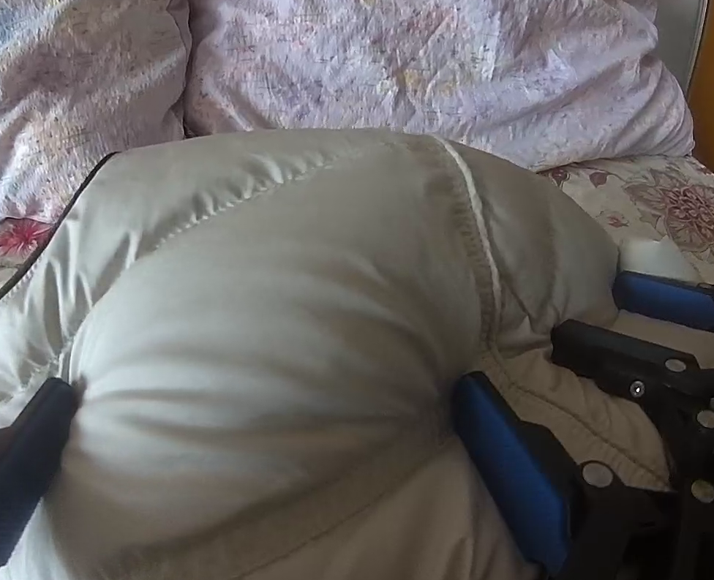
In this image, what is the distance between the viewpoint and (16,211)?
23.6cm

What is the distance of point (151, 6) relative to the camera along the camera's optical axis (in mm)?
236

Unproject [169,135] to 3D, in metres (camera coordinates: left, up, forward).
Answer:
(0.121, 0.102, 0.265)

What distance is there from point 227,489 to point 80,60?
273mm

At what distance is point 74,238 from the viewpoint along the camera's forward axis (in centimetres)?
10.3

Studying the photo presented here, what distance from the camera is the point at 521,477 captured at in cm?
8.0

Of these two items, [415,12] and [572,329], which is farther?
[415,12]

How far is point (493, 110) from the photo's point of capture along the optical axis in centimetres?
31.8

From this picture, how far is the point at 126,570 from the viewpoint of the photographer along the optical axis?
68 mm

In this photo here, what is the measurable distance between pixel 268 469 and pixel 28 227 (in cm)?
28.2

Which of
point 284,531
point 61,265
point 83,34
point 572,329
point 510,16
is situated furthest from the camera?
point 510,16

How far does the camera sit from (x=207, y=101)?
27.6cm

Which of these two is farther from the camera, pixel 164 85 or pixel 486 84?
pixel 486 84

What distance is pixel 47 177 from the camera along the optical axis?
0.225 meters

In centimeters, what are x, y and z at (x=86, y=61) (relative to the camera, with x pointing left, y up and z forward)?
(16.6, 14.6, 21.9)

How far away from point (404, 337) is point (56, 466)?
0.277 ft

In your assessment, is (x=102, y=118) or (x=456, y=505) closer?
(x=456, y=505)

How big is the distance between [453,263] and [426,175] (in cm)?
2.5

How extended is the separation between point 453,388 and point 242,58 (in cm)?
26.8

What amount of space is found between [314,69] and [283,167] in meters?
0.215

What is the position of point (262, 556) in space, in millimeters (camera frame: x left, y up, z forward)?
(16, -54, 77)

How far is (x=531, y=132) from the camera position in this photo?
0.338 m

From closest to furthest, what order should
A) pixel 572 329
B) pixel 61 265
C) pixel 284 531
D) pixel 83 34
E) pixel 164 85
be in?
pixel 284 531, pixel 61 265, pixel 572 329, pixel 83 34, pixel 164 85
